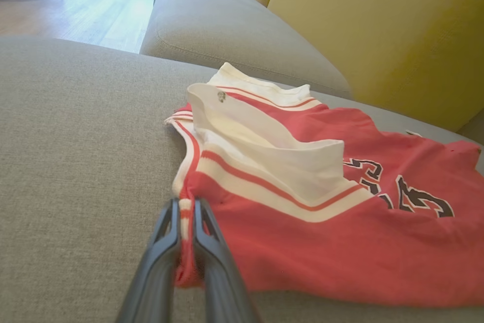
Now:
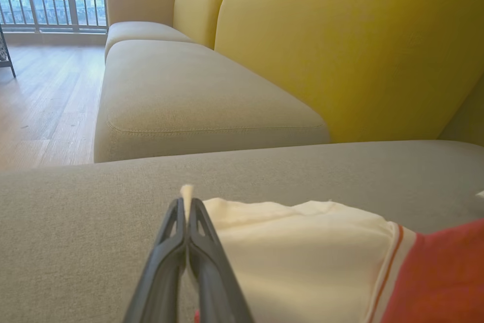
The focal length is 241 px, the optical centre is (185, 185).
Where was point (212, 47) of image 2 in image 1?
[265, 5]
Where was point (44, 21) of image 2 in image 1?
out of view
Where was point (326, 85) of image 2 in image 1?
[365, 58]
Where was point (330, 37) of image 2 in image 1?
[383, 11]
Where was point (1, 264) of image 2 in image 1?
[83, 79]
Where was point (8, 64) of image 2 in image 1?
out of view
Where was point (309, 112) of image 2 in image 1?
[341, 78]
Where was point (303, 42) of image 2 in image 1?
[357, 13]
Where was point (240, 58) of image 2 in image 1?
[290, 20]
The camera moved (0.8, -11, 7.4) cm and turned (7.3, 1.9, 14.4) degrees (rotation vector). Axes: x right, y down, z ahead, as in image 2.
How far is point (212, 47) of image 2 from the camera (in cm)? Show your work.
Match in image 1: (265, 5)
Lens distortion: small
Without the rotation = (265, 5) rotated by (-7.3, -1.9, -14.4) degrees = (211, 38)
Shift in y = 38 - 47 = -9 px, too small to triangulate
Estimated depth ~ 144.9 cm
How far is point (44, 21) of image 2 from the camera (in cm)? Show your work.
Match in image 1: out of view, so can't triangulate
Estimated depth ~ 297.3 cm
